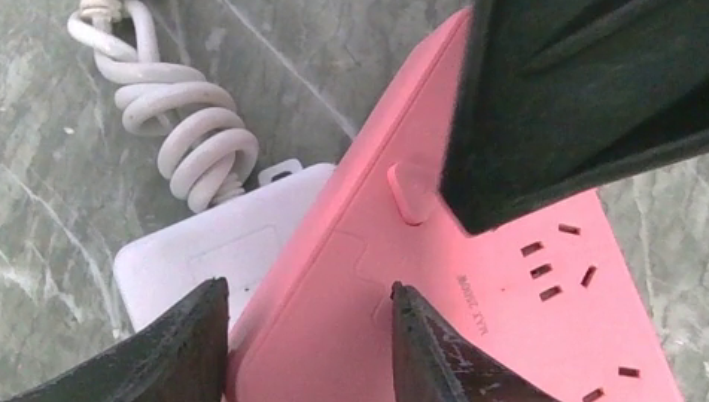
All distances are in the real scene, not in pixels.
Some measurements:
1. distance from the point at (72, 374) to the point at (528, 70)? Tell me briefly.
Around 8.6 cm.
2. When you look at this photo, can you tell me which of the two, the point at (313, 297) or the point at (471, 244), is positioned farther away from the camera that took it? Tell me briefly.
My answer is the point at (471, 244).
3. Give the 3D distance separating the point at (507, 289) and the point at (417, 224). Tell me briefly.
Roughly 3.1 cm in a straight line.
4. I'd like to know which is nearer the camera: the point at (389, 322) or the point at (72, 374). Tell me briefly.
It's the point at (72, 374).
5. Would the point at (528, 70) be more than 7.1 cm from the camera in this shot?
yes
6. Any idea how far the point at (471, 244) is from the point at (313, 297)? Tell me briefly.
approx 4.6 cm
7. How far does the point at (417, 224) lie from the point of view of this shot? Tell me briefly.
Maybe 15.5 cm.
8. Camera-to-point at (507, 289) range? Tell me briefly.
The camera is 16.5 cm from the point at (507, 289).
